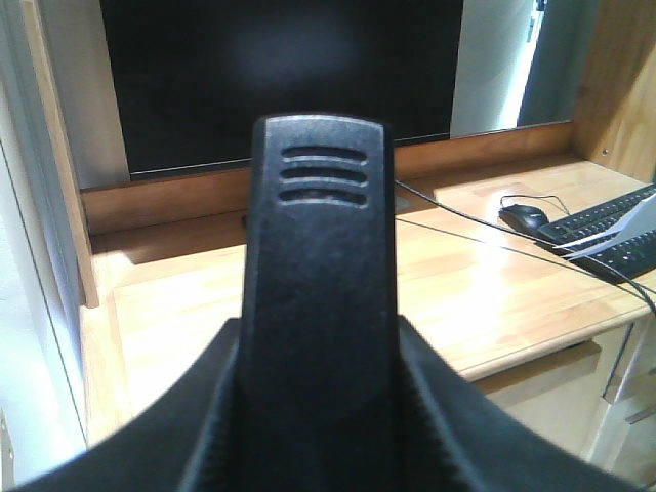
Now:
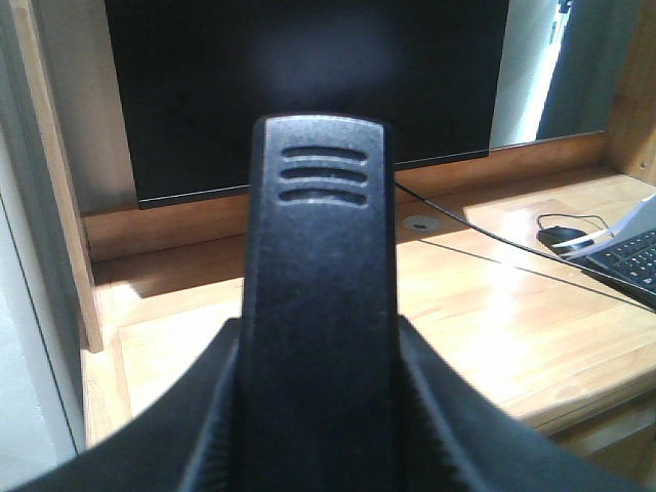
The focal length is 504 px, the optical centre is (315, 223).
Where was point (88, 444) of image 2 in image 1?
[85, 383]
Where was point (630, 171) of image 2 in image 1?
[594, 158]
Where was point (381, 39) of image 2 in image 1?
[348, 30]
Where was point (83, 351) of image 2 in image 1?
[81, 306]
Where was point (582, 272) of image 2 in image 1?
[535, 243]
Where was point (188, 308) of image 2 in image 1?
[175, 272]
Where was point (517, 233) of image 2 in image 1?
[481, 211]
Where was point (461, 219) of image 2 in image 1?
[431, 199]
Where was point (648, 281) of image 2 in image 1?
[591, 249]
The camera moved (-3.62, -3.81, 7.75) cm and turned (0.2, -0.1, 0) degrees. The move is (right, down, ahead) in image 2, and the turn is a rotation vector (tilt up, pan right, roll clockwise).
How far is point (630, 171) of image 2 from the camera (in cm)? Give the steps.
Same point in image 1: (594, 158)
Lens distortion: small
Corrected for the turn = (594, 158) rotated by (-0.2, 0.1, 0) degrees = (595, 160)
Parallax in x = 595 - 630 = -35 px
Pixels from centre = 595 - 315 = 280 px
Depth = (focal length * move right - pixels from centre * move ahead) / parallax = (504 * (-3.62) - 280 * 7.75) / (-35) = (-1824.48 - 2170) / (-35) = -3994.48 / (-35) = 114.1 cm
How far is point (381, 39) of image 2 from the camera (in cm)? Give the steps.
Same point in image 1: (348, 30)
Lens distortion: small
Corrected for the turn = (348, 30) rotated by (-0.2, 0.1, 0) degrees = (349, 32)
Parallax in x = 349 - 381 = -32 px
Pixels from centre = 349 - 315 = 34 px
Depth = (focal length * move right - pixels from centre * move ahead) / parallax = (504 * (-3.62) - 34 * 7.75) / (-32) = (-1824.48 - 263.5) / (-32) = -2087.98 / (-32) = 65.2 cm
